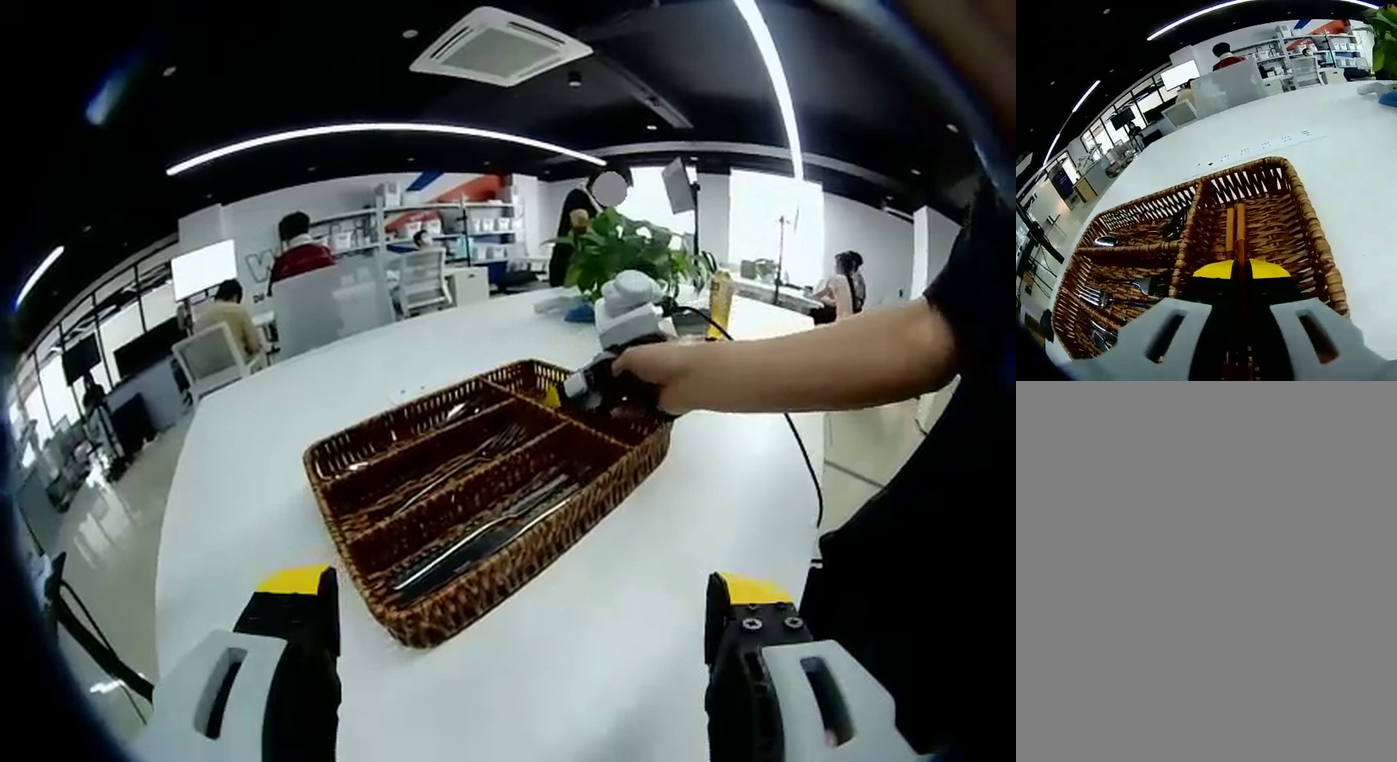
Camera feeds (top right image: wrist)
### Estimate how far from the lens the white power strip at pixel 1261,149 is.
29.3 cm

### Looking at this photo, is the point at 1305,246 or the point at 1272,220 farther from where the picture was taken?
the point at 1272,220

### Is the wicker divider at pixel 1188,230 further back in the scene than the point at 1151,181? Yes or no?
no

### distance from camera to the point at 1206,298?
6.9 cm

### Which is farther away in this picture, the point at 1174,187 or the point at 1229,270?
the point at 1174,187

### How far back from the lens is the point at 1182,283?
10.4 cm

